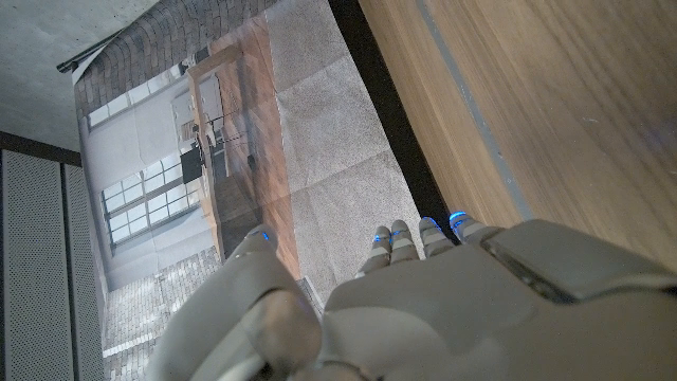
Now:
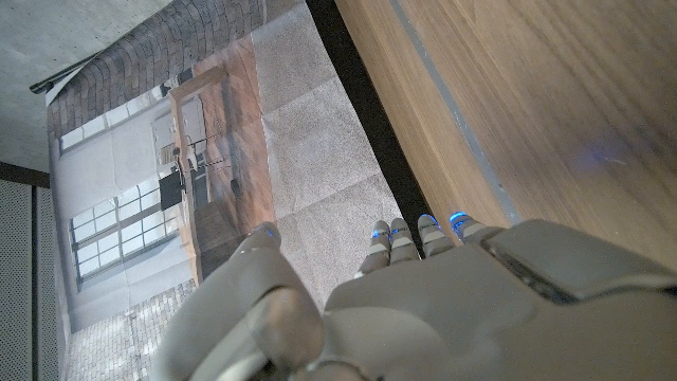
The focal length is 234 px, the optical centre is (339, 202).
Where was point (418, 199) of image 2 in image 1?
[425, 175]
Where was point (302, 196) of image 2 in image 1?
[314, 171]
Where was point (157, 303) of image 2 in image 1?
[182, 267]
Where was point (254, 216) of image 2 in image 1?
[270, 190]
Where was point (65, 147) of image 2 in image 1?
[92, 124]
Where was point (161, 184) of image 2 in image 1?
[182, 160]
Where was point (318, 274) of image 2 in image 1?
[329, 243]
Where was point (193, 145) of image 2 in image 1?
[211, 122]
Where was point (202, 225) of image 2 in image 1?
[221, 198]
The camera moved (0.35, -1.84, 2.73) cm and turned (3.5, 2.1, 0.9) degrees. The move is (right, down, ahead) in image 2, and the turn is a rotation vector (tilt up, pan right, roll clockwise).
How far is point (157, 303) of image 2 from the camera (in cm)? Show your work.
Match in image 1: (182, 267)
Lens distortion: small, but non-square pixels can throw off triangulation
Depth ≈ 49.6 cm
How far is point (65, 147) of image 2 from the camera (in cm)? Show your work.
Match in image 1: (92, 124)
Lens distortion: small, but non-square pixels can throw off triangulation
Depth ≈ 64.8 cm
